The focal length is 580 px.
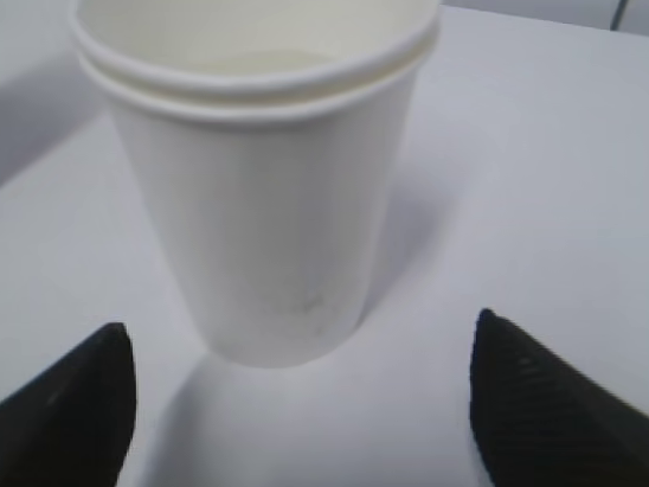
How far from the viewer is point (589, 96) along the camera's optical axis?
27.3cm

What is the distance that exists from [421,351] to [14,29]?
12.00 inches

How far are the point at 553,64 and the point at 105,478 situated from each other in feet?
0.913

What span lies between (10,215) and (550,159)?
0.209 metres

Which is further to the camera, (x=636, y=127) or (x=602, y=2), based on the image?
(x=602, y=2)

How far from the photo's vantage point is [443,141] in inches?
9.71

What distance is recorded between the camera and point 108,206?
0.216 m

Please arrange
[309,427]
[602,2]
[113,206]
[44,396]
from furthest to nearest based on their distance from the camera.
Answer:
[602,2], [113,206], [309,427], [44,396]

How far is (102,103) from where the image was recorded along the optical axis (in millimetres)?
271

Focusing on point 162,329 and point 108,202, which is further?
point 108,202

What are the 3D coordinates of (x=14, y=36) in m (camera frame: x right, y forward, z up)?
(-0.175, 0.325, 0.117)

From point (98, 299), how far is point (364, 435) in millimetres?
94

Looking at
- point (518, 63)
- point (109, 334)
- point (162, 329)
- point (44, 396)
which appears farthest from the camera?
point (518, 63)

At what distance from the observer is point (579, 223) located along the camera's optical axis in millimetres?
209

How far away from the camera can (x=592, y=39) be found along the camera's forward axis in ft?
1.038

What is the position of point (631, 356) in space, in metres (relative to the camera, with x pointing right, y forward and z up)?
(0.087, 0.168, -0.032)

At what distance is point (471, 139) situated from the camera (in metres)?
0.248

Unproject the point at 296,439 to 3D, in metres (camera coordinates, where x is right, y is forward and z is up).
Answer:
(-0.007, 0.149, -0.050)

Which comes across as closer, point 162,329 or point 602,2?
point 162,329

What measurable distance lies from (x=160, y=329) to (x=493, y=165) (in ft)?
0.470

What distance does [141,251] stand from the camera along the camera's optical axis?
0.199 metres

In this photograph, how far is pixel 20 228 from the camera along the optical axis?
20.8 centimetres

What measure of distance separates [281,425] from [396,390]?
0.033 m
